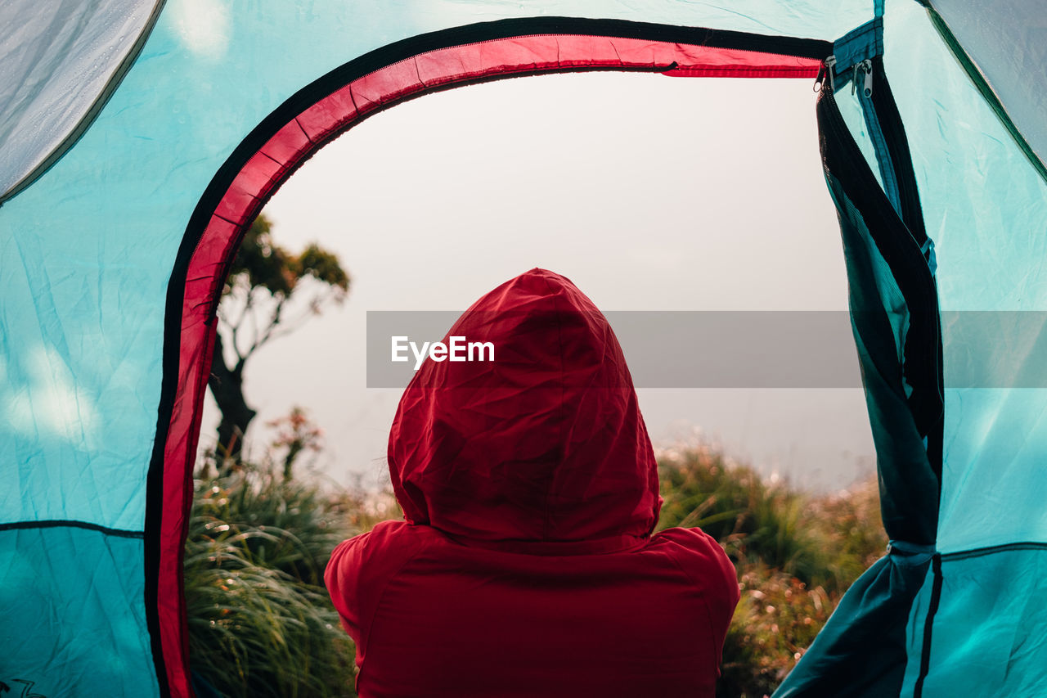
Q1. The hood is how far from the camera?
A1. 81.1 centimeters.

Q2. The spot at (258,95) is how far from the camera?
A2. 118.1 centimeters.

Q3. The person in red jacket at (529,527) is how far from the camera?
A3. 83.5 centimeters.

